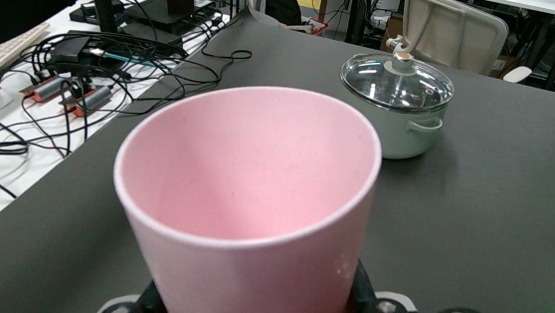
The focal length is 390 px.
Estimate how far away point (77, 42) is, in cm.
97.3
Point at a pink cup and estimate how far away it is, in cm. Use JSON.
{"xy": [245, 184], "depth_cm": 14.7}
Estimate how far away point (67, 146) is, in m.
0.753
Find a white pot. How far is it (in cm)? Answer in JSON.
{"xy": [402, 93], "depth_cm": 75.8}
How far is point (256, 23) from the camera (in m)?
1.329
